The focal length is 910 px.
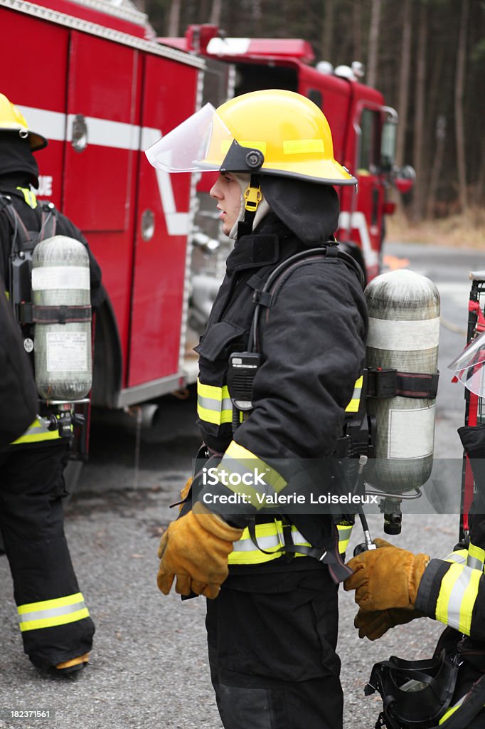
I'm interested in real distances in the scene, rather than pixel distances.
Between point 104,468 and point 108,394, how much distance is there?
105cm

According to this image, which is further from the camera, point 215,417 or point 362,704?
point 362,704

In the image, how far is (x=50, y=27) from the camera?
4.00m

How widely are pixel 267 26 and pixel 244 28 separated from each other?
3162 millimetres

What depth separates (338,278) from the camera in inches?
82.5

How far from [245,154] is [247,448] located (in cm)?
71

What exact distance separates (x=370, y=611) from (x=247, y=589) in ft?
1.28

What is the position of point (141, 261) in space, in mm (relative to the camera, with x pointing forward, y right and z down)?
(5047, -565, -572)

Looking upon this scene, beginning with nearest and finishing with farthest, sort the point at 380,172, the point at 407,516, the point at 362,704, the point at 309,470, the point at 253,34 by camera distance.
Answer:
the point at 309,470 < the point at 362,704 < the point at 407,516 < the point at 380,172 < the point at 253,34

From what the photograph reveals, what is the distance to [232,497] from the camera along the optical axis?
6.47 feet

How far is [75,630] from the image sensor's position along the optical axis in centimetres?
325

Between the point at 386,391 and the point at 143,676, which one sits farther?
the point at 143,676

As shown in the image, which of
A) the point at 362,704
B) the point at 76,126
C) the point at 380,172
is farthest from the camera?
the point at 380,172

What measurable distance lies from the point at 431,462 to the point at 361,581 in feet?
1.17

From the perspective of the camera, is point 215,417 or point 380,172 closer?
point 215,417

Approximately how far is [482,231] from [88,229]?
26.0 meters

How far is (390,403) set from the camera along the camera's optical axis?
2289 mm

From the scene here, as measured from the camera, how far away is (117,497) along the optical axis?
5.28 meters

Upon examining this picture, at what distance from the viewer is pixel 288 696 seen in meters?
2.16

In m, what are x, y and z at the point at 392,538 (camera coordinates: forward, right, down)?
(4.75, 0.79, 0.91)

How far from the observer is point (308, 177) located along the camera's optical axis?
83.5 inches

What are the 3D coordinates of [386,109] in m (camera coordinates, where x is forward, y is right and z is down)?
(8.88, 1.41, -2.49)

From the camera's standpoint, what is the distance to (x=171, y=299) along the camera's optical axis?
17.9 feet
